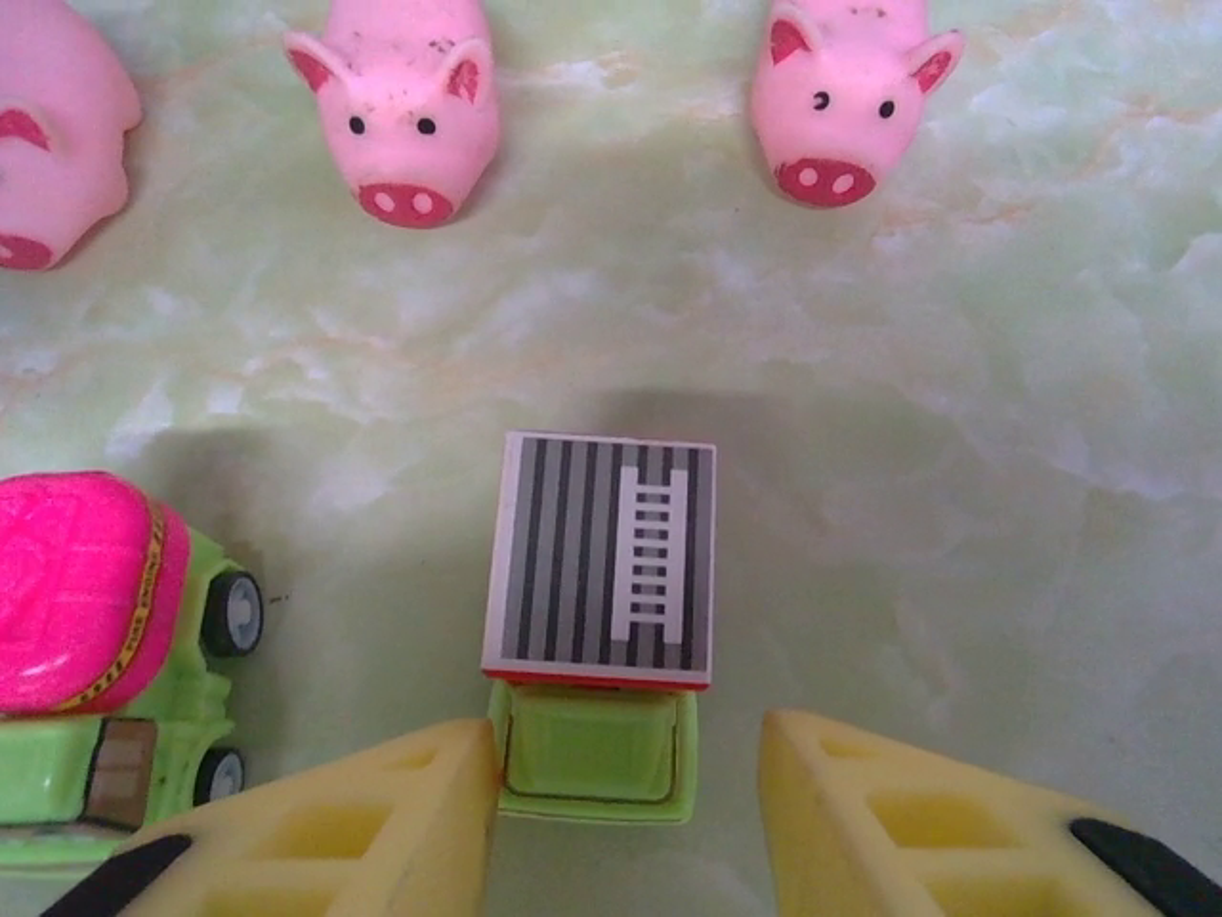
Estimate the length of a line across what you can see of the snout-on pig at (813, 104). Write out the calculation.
True span ≈ 3.0 cm
Edges: (751, 104), (925, 104)
Span in pixels = 925 − 751 = 174 px
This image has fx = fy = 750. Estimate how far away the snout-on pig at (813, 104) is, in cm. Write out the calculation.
Depth = focal length × true span / span in pixels = 750 × 3.0 / 174 = 12.9 cm
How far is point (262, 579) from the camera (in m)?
0.120
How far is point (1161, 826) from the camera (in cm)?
11.2
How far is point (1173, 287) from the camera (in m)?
0.141
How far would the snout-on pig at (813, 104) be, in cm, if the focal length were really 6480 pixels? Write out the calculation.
Depth = focal length × true span / span in pixels = 6480 × 3.0 / 174 = 111.7 cm
